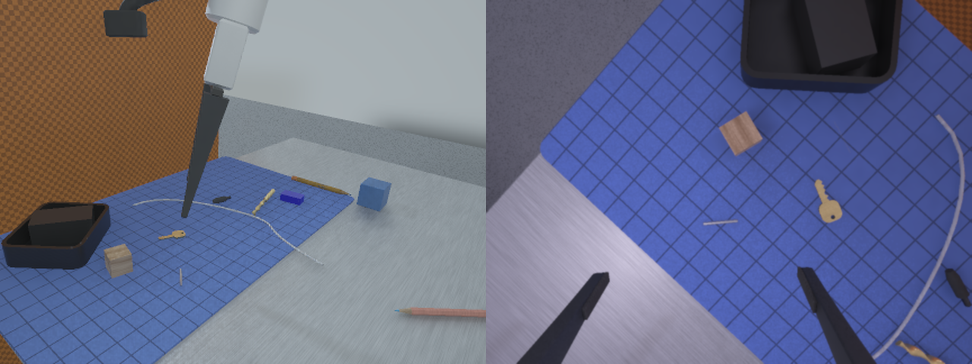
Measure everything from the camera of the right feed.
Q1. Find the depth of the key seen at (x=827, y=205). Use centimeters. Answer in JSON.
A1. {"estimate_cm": 27.0}

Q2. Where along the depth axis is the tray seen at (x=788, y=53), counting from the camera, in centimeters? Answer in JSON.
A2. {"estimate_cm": 26.6}

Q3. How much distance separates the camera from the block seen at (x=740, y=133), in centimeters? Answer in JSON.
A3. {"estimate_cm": 24.8}

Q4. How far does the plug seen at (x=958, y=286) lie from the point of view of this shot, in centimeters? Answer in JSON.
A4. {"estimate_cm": 26.0}

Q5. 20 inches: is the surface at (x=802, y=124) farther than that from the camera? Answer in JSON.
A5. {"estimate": false}

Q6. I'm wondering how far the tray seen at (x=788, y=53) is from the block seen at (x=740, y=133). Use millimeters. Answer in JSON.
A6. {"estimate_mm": 89}

